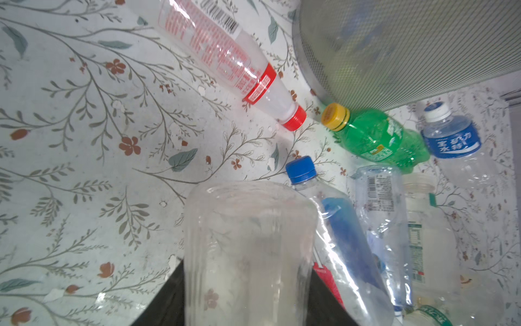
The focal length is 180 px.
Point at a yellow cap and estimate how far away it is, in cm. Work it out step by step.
Location: (335, 114)
Edges: (324, 110), (346, 123)
Apparent span = √((346 - 324)² + (123 - 110)²) = 26 px
Physical span ≈ 3.1 cm
Distance = focal length × physical span / apparent span = 180 × 3.1 / 26 = 21.5 cm
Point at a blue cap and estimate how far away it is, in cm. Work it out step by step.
Location: (301, 171)
Edges: (287, 174), (314, 165)
Apparent span = √((314 - 287)² + (174 - 165)²) = 28 px
Physical span ≈ 2.9 cm
Distance = focal length × physical span / apparent span = 180 × 2.9 / 28 = 18.6 cm
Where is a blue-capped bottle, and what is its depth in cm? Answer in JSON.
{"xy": [449, 132], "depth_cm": 31.0}
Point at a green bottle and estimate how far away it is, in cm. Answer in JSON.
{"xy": [371, 135], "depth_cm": 22.5}
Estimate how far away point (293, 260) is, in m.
0.090
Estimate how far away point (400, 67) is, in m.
0.179
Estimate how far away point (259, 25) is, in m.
0.245
